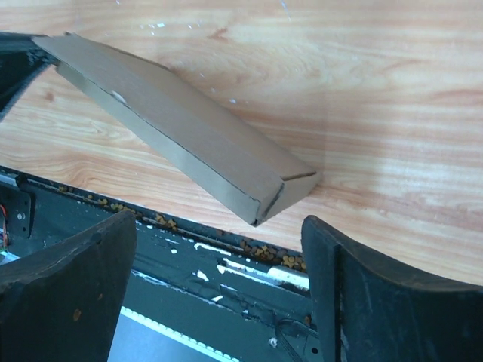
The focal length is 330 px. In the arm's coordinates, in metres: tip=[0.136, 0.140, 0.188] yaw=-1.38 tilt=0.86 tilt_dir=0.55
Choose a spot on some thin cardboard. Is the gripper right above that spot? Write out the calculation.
Thin cardboard: at (246, 170)
Going straight down, the gripper lands at: (241, 207)
Offset right in the image ≈ -0.001 m
Offset up in the image ≈ 0.020 m
Image right, in the arm's axes = (cos(yaw), sin(yaw)) = (cos(-1.38), sin(-1.38)) = (0.190, -0.982)
Image up, in the arm's axes = (-sin(yaw), cos(yaw)) = (0.982, 0.190)
Move = offset right * image right + offset up * image up = -0.001 * (0.190, -0.982) + 0.020 * (0.982, 0.190) = (0.019, 0.005) m
Target = tip + move = (0.136, 0.140) + (0.019, 0.005) = (0.155, 0.145) m
Length of the move = sqrt(0.019^2 + 0.005^2) = 0.01965 m
Lined up (within 0.02 m)? 0.01965 < 0.02, so yes
